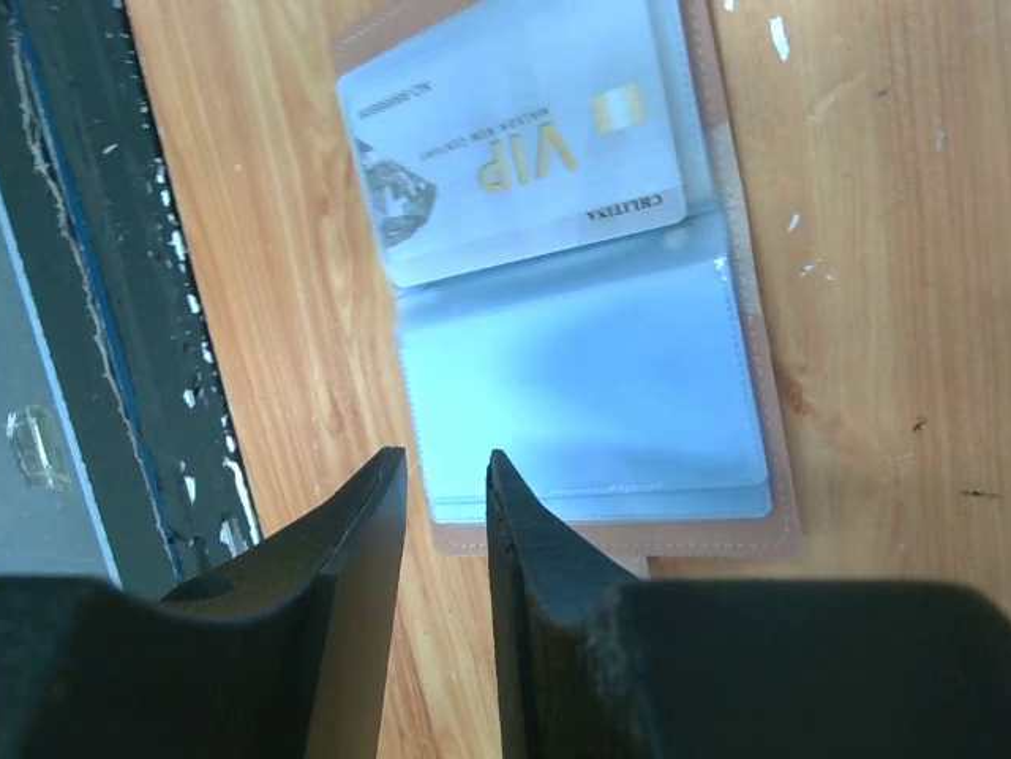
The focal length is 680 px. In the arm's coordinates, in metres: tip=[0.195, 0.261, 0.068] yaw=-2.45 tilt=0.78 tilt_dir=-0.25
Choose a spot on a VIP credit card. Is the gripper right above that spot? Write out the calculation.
VIP credit card: pixel (515, 151)
Spot straight below the gripper: (527, 411)
Offset right in the picture: about -0.004 m
Offset up in the picture: about 0.068 m
Picture right, in the arm's axes = (cos(yaw), sin(yaw)) = (cos(-2.45), sin(-2.45)) = (-0.770, -0.638)
Picture up, in the arm's axes = (-sin(yaw), cos(yaw)) = (0.638, -0.770)
Move = offset right * picture right + offset up * picture up = -0.004 * (-0.770, -0.638) + 0.068 * (0.638, -0.770) = (0.046, -0.050) m
Goal = tip + move = (0.195, 0.261) + (0.046, -0.050) = (0.241, 0.211) m
Length of the move = sqrt(0.046^2 + (-0.050)^2) = 0.068 m
Lined up (within 0.02 m)? 0.068 >= 0.02, so no
